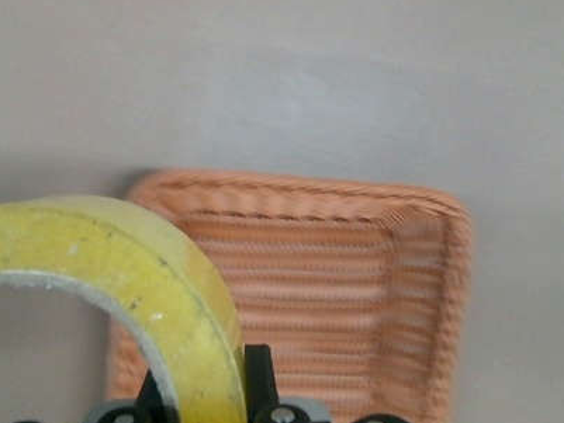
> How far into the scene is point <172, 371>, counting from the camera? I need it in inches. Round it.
5 inches
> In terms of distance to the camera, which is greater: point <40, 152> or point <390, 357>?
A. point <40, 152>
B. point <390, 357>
B. point <390, 357>
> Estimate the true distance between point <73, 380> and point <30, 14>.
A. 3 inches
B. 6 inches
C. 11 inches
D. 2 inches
C. 11 inches
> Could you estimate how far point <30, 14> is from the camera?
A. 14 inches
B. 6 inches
A. 14 inches
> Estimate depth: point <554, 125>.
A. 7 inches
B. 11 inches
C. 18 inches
C. 18 inches
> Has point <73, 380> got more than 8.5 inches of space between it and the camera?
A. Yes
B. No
A. Yes
